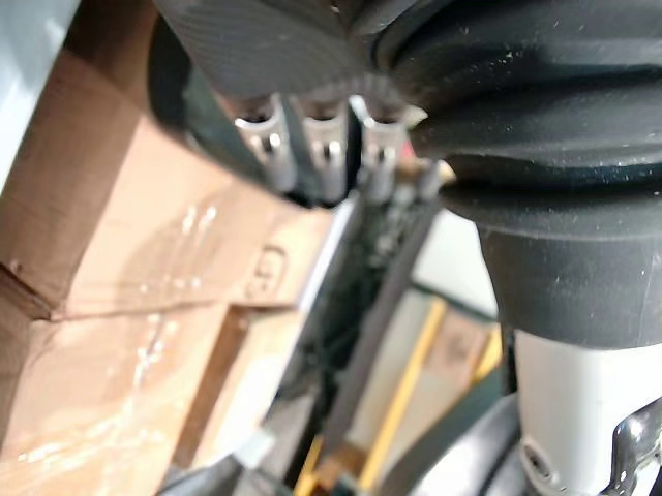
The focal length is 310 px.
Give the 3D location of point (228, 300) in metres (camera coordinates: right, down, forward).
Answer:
(-0.124, 0.045, 0.338)

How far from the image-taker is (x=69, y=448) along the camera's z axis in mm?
241

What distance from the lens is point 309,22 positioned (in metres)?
0.065

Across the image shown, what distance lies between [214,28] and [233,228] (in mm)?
237

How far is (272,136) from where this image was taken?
12.9 centimetres

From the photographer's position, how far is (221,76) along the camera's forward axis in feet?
0.287

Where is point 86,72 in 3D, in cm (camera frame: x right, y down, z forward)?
(-15.1, -11.0, 18.3)

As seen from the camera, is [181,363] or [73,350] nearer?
[73,350]

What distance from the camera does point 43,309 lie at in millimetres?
193

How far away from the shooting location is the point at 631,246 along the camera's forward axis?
2.57 inches

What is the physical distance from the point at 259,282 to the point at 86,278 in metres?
0.190

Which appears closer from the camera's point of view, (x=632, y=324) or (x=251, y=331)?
(x=632, y=324)

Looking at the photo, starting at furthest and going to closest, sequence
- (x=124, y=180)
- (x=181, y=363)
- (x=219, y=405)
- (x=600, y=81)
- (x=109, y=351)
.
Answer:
(x=219, y=405) > (x=181, y=363) > (x=109, y=351) > (x=124, y=180) > (x=600, y=81)

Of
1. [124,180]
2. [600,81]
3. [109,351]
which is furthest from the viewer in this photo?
[109,351]

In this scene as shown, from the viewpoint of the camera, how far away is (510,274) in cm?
8.1

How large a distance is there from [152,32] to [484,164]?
7.91 inches

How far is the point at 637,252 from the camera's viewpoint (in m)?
0.066

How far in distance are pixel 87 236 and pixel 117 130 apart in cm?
6.6

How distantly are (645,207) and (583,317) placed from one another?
1.19 inches

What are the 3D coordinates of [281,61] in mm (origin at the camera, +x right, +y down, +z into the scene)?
(-15, -48, 77)

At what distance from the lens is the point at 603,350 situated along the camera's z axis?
0.078 meters

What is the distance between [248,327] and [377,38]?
370 millimetres

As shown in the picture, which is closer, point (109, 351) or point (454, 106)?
point (454, 106)
